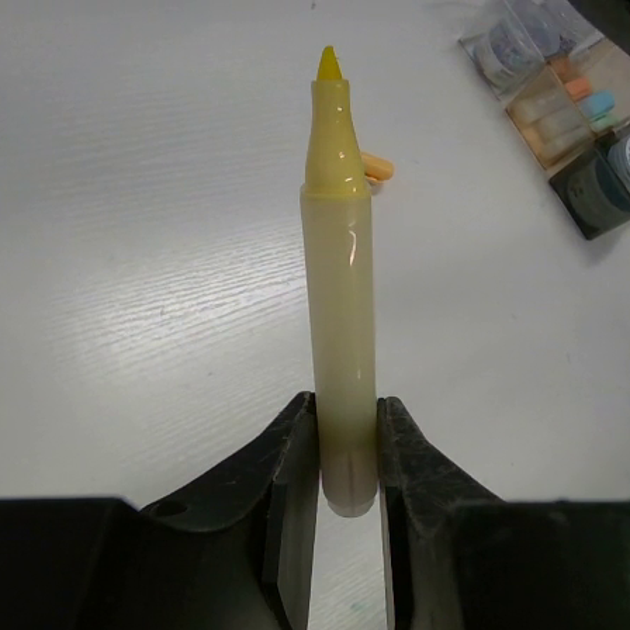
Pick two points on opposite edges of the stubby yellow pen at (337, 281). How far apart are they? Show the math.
Actual size ~ 1.3 cm
Edge pixels: (307, 282), (372, 280)
Size in pixels = sqrt((372 - 307)**2 + (282 - 280)**2) = 65 px
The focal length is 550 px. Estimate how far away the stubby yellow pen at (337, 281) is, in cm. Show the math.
Distance from the camera = focal length * actual size / size in pixels = 550 * 1.3 / 65 = 11.0 cm
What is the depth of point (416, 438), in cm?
10.9
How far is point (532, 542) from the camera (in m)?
0.03
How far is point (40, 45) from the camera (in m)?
0.34
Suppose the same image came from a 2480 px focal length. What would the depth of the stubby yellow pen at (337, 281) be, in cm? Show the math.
Distance from the camera = focal length * actual size / size in pixels = 2480 * 1.3 / 65 = 49.6 cm
